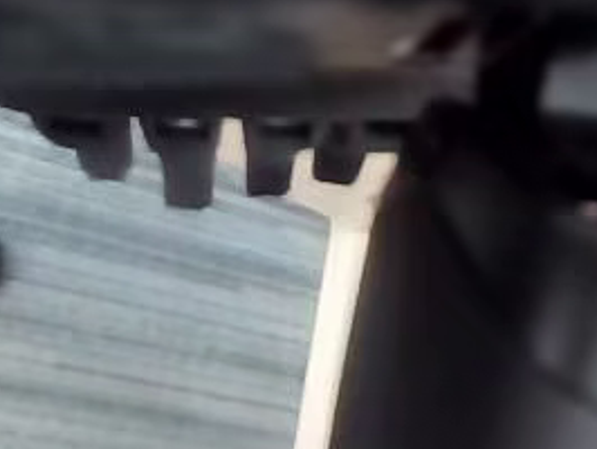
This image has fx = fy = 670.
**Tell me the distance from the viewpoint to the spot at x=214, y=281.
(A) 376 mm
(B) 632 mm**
B

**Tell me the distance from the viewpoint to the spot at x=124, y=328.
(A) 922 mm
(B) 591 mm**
B

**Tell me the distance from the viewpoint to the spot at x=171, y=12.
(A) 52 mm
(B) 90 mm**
A

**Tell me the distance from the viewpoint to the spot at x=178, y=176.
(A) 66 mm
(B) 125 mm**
B

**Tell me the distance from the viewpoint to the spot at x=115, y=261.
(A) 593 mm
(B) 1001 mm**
A

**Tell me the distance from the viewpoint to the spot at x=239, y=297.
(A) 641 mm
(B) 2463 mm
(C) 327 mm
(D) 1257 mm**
A

